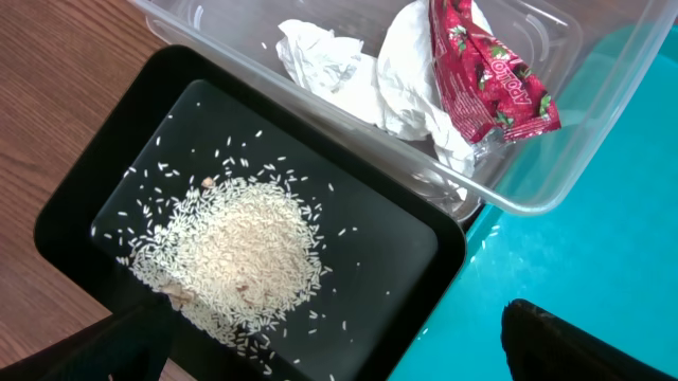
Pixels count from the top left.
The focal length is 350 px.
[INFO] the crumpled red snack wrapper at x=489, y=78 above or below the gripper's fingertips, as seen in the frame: above
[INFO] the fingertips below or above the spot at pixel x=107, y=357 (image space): above
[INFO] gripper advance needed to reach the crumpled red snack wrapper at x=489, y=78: 0.148 metres
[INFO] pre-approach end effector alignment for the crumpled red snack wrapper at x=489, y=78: right 0.092 metres; up 0.042 metres
